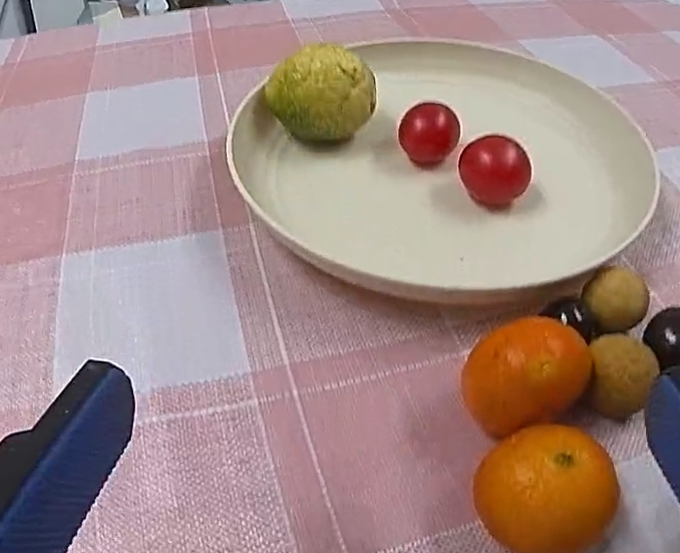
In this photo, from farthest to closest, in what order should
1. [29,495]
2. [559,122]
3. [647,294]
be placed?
[559,122]
[647,294]
[29,495]

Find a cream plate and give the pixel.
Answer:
(366, 263)

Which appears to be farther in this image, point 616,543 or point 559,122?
point 559,122

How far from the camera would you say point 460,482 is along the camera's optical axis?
218 mm

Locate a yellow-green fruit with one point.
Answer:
[321,92]

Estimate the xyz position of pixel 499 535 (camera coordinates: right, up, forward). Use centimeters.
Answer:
(5.0, -8.6, 18.3)

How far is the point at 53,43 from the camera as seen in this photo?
493 millimetres

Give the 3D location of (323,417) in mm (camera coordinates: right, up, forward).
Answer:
(-7, -56, 241)

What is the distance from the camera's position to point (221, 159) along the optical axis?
1.193 ft

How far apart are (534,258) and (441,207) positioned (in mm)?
59

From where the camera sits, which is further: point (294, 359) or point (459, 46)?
point (459, 46)

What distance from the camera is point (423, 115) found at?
1.092 feet

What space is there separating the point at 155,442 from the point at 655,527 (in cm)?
19.2

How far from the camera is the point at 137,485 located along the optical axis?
0.707ft

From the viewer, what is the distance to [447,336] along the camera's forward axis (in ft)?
0.882

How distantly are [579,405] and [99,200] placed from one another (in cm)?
27.3

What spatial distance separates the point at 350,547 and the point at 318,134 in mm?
228

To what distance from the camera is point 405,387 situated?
0.250m

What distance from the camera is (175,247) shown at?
0.309 metres
